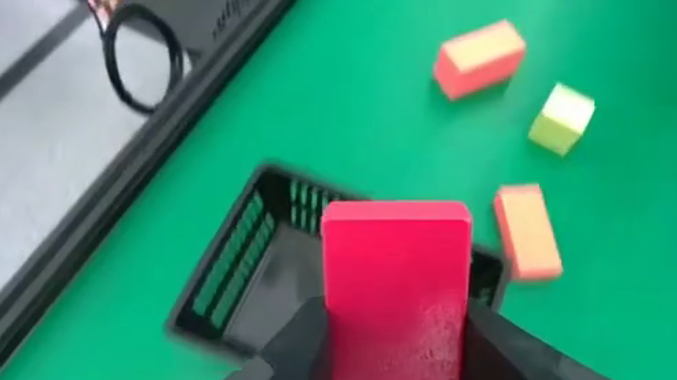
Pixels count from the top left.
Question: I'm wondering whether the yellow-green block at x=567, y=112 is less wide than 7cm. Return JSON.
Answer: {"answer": true}

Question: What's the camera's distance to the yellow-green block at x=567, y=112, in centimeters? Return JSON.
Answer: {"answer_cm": 30.6}

